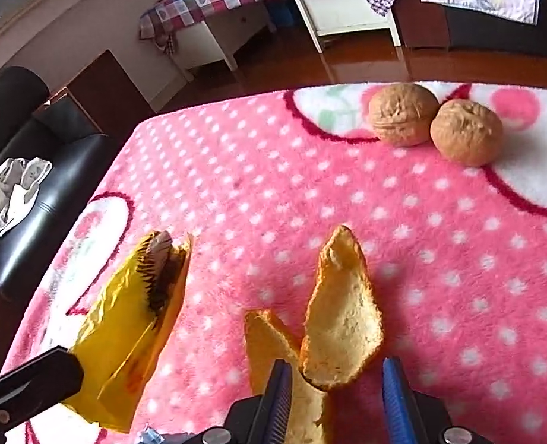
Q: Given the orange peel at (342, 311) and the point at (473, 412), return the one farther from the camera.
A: orange peel at (342, 311)
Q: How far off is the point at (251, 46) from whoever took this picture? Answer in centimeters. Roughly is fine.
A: 196
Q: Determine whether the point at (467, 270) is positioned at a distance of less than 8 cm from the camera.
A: no
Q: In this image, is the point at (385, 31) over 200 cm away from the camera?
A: no
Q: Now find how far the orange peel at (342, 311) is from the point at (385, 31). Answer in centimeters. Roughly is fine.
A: 161
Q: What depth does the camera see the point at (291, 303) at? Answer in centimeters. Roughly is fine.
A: 17
